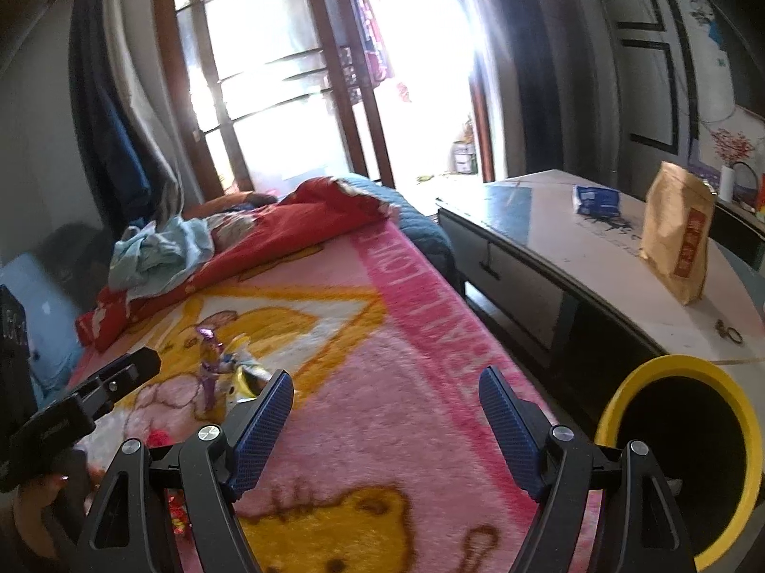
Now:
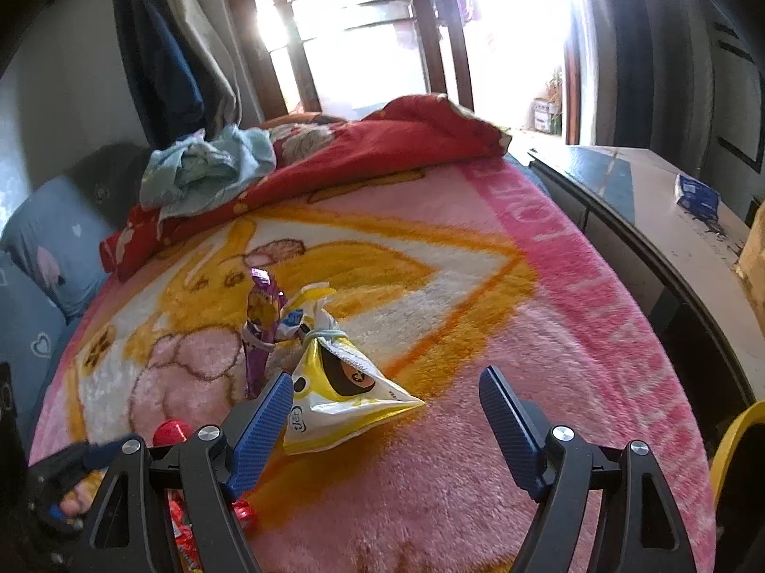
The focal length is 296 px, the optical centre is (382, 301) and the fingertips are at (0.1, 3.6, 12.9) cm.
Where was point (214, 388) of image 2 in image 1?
[184, 412]
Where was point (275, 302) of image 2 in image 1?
[217, 348]
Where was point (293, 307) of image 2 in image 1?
[228, 351]
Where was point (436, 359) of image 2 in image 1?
[314, 371]
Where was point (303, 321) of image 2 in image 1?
[233, 358]
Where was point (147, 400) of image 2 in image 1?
[138, 429]
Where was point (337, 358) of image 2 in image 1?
[254, 376]
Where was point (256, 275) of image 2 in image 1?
[203, 332]
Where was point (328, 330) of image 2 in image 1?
[247, 361]
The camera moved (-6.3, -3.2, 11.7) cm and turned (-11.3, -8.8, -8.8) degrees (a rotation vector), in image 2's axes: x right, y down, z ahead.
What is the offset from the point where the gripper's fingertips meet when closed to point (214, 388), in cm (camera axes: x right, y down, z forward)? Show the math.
In image 1: (184, 412)
Lens distortion: too large to triangulate
Depth by eye ≈ 19.5 cm
Right of the camera ≈ -13.1 cm
Down from the camera ≈ 6.8 cm
From the fingertips = (right, down, depth) − fingertips = (-13.1, 6.8, 19.5) − (0.1, 3.6, 12.9) = (-13.2, 3.2, 6.6) cm
Would closing now pinch that exact spot? no
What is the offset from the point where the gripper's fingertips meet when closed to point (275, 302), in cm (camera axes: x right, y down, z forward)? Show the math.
In image 1: (217, 348)
Lens distortion: too large to triangulate
Depth by eye ≈ 18.3 cm
Right of the camera ≈ -6.9 cm
Down from the camera ≈ 0.1 cm
From the fingertips = (right, down, depth) − fingertips = (-6.9, 0.1, 18.3) − (0.1, 3.6, 12.9) = (-7.0, -3.5, 5.4) cm
Would closing now pinch that exact spot? no
